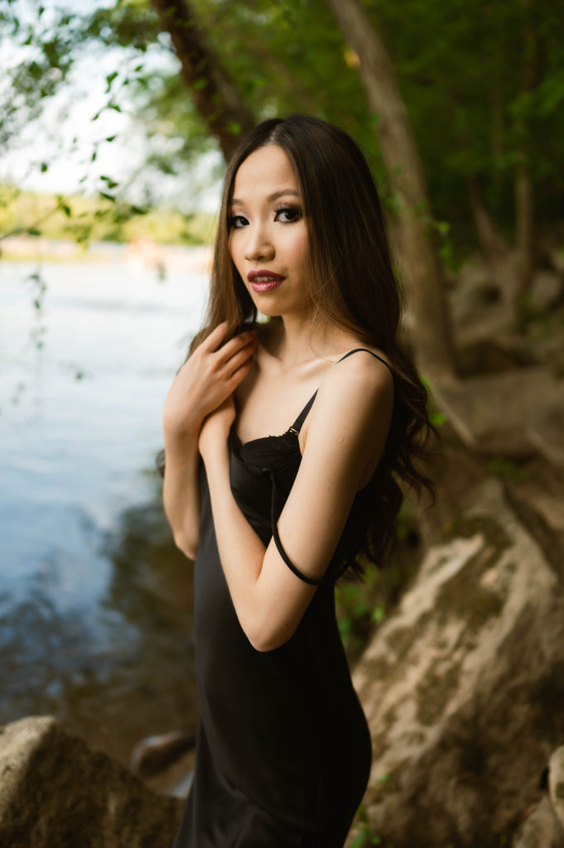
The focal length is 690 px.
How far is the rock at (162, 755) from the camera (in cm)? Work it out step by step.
Edge pixels: (131, 769), (192, 732)
Actual size ≈ 41.8 cm
Size in the image = sqrt((192 - 131)^2 + (769 - 732)^2) = 71 px
Distance from the camera = focal length * actual size / size in the image = 690 * 41.8 / 71 = 406.2 cm
